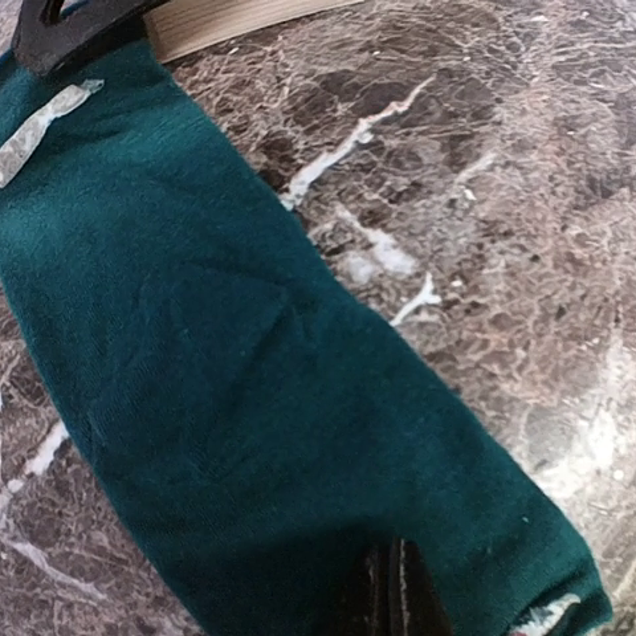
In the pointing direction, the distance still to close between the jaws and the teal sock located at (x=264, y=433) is 1.5 cm.
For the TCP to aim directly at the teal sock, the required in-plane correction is 2.7 cm to the left and 2.3 cm up.
